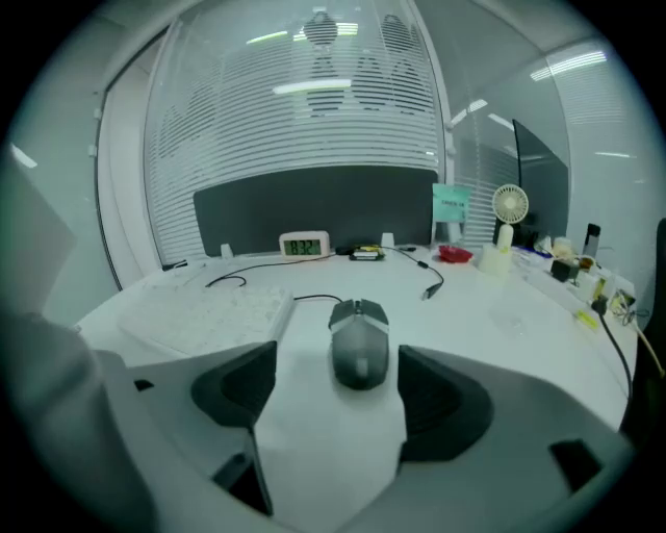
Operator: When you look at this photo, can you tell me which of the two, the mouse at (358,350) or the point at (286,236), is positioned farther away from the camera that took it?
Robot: The point at (286,236)
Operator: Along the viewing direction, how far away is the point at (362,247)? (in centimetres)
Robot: 42.9 centimetres
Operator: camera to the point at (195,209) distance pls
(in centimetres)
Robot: 42.0 centimetres
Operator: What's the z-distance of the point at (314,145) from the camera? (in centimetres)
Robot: 41.2 centimetres
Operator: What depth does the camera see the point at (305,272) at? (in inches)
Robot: 14.1 inches
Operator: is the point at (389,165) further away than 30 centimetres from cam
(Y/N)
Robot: Y
